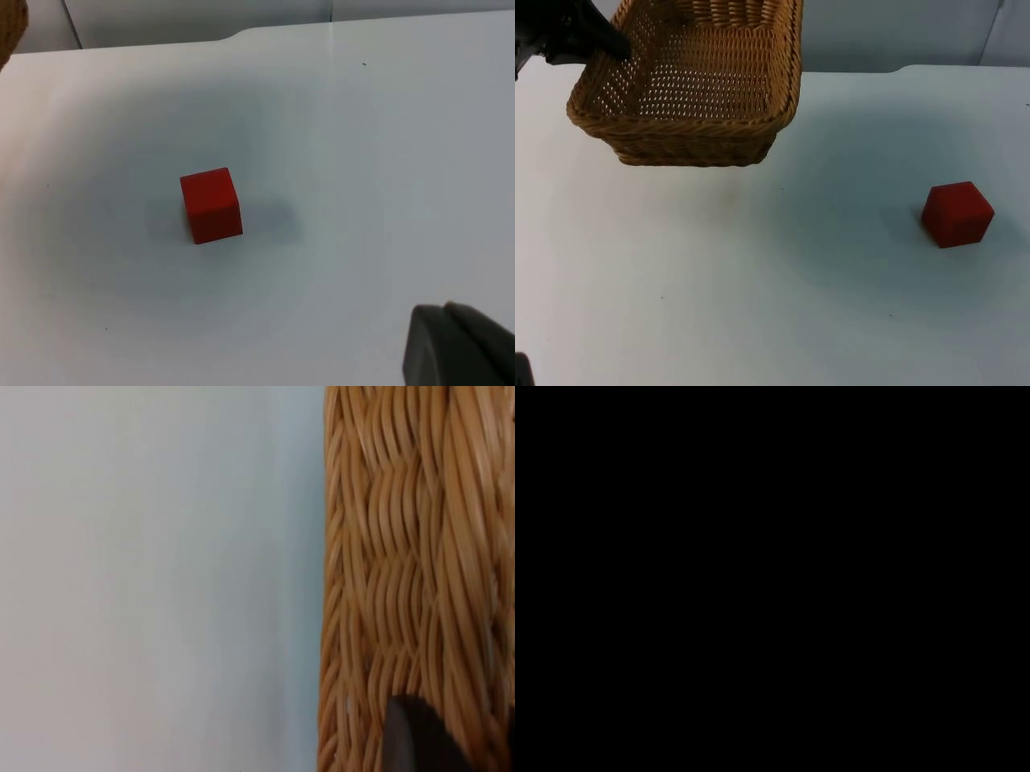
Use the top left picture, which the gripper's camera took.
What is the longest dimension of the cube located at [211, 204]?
0.068 m.
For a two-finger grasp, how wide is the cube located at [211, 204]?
0.049 m.
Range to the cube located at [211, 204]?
0.458 m.
